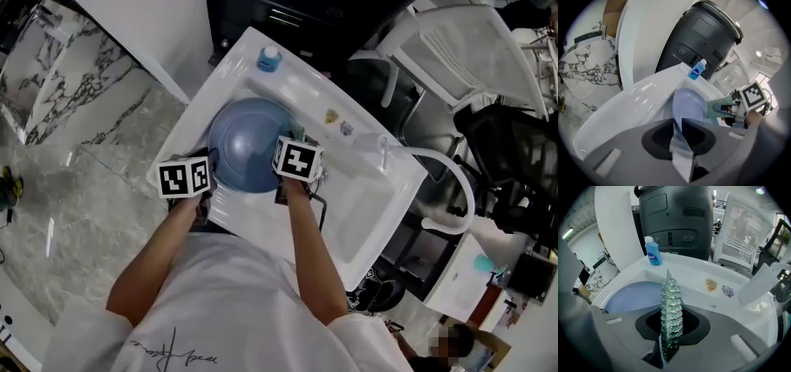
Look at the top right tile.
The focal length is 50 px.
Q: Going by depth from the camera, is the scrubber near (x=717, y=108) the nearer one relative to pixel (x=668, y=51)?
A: Yes
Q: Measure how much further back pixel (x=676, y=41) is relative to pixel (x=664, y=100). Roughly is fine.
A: Around 0.20m, I think.
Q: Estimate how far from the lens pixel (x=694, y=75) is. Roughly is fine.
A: Close to 0.27m.
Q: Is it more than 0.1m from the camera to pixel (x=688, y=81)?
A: Yes
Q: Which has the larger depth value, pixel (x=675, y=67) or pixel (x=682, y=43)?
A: My answer is pixel (x=682, y=43).
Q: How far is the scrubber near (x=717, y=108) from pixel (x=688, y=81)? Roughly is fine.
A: Looks like 0.17m.
